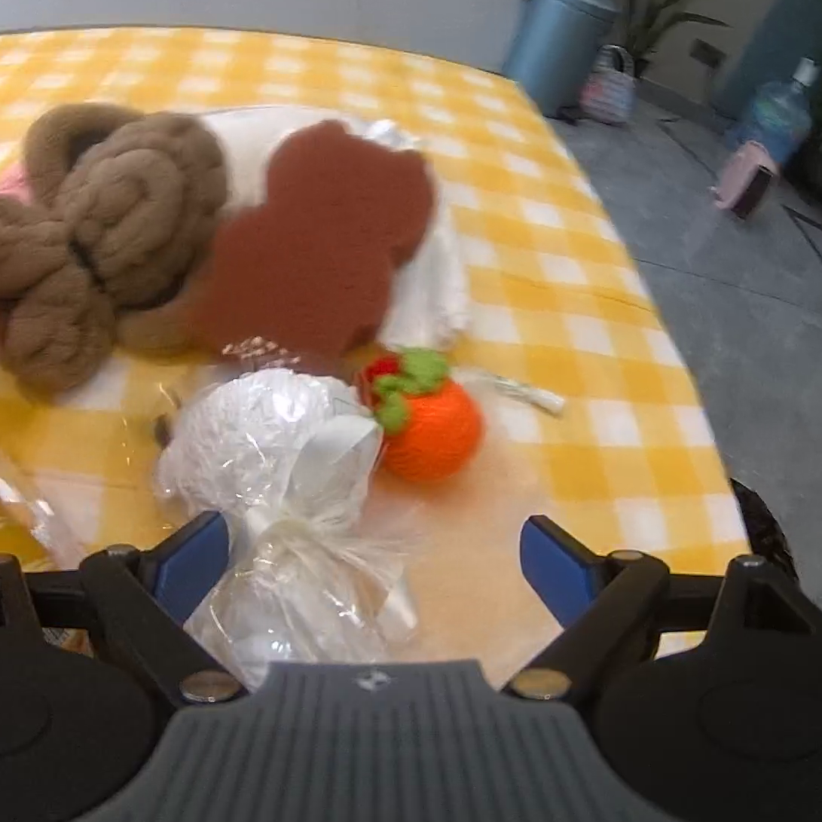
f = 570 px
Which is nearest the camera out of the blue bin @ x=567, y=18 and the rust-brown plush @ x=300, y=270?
Closer: the rust-brown plush

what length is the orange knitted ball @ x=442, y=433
I'd say 3.9 cm.

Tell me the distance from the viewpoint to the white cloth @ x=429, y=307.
25.3 cm, roughly.

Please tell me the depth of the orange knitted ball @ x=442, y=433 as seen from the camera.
It's roughly 20.0 cm from the lens.

